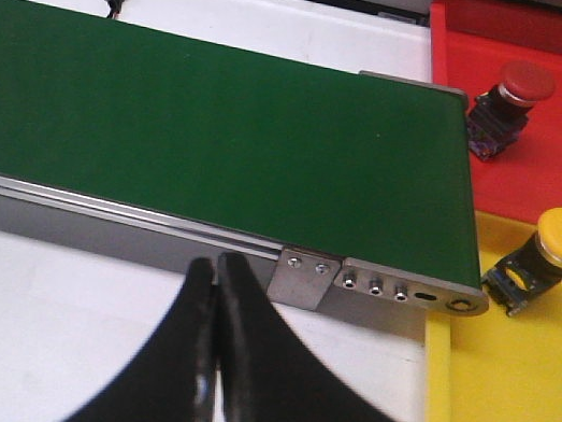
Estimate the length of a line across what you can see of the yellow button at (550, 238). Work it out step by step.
Actual size ~ 3.0 cm
Edge pixels: (550, 210), (550, 262)
Size in pixels = 262 - 210 = 52 px
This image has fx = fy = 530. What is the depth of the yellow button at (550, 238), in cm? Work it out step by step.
Distance from the camera = focal length * actual size / size in pixels = 530 * 3.0 / 52 = 30.6 cm
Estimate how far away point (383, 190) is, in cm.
32.2
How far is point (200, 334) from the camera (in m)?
0.082
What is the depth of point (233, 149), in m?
0.330
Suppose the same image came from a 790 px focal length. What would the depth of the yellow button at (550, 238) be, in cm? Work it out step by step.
Distance from the camera = focal length * actual size / size in pixels = 790 * 3.0 / 52 = 45.6 cm
